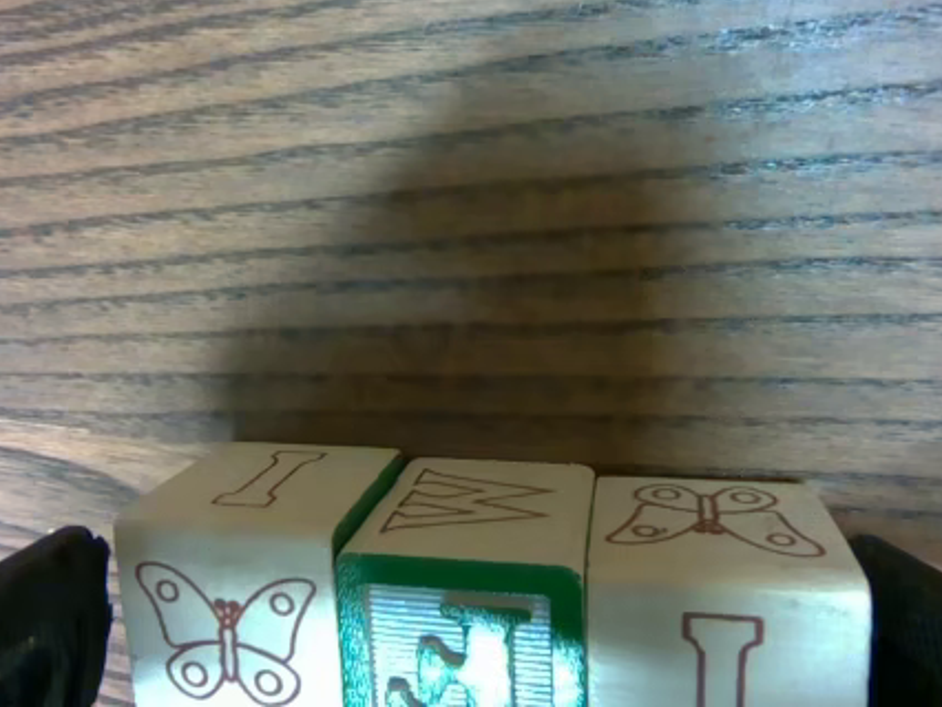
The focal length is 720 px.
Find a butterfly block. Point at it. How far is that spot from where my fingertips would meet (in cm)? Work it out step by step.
Where the fingertips would meet: at (485, 569), depth ≈ 9.5 cm
Butterfly block: at (726, 582), depth ≈ 7.5 cm
Forward = object depth - fingertip depth = 7.5 - 9.5 = -2.0 cm
Right of the fingertips ≈ 2.5 cm
Down from the fingertips ≈ -0.6 cm
Straight-line distance = sqrt(forward^2 + right^2 + down^2) = sqrt((-2.0)^2 + 2.5^2 + (-0.6)^2) = 3.3 cm
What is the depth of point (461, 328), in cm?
11.0
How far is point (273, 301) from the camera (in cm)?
11.5
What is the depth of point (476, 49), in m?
0.103
